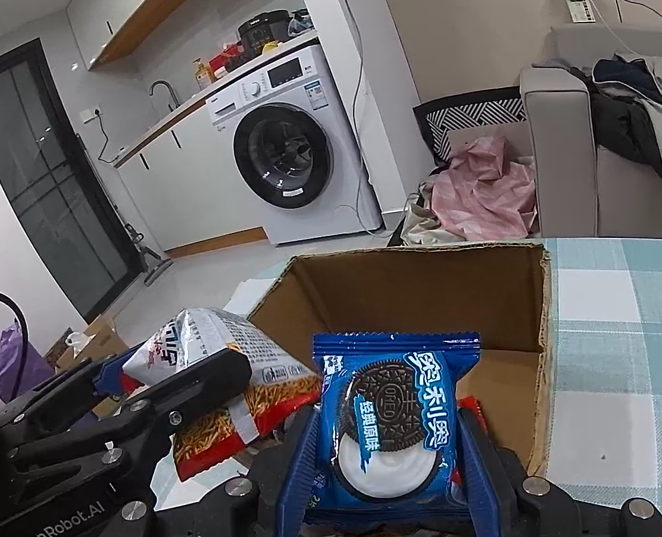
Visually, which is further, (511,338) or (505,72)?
(505,72)

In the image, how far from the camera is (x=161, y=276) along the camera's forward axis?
8.837 ft

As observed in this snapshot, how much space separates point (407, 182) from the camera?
1.816 m

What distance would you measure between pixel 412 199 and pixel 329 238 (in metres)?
0.535

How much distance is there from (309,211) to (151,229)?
1.562 metres

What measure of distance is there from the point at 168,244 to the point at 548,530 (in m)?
3.081

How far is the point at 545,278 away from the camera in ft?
0.604

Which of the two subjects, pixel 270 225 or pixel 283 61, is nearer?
pixel 283 61

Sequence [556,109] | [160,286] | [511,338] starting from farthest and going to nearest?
1. [160,286]
2. [556,109]
3. [511,338]

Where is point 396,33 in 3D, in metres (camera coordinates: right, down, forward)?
(0.288, -1.279, 1.646)

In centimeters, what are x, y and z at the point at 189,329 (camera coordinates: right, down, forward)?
(-7.4, 2.9, 17.8)

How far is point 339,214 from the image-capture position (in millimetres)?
1979

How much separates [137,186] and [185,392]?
2.869m

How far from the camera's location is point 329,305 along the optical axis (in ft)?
1.131

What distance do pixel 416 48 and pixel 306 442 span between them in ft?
6.762

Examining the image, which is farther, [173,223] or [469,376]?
[173,223]

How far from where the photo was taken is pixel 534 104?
981mm

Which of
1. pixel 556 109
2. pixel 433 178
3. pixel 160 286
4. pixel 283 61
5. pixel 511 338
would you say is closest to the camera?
pixel 511 338

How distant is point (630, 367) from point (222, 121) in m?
1.916

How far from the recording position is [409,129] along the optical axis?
1795 mm

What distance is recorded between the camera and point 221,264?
232.2 cm

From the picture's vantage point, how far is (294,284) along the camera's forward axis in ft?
1.066

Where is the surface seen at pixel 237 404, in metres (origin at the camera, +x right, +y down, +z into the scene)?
(-0.045, 0.061, 0.159)
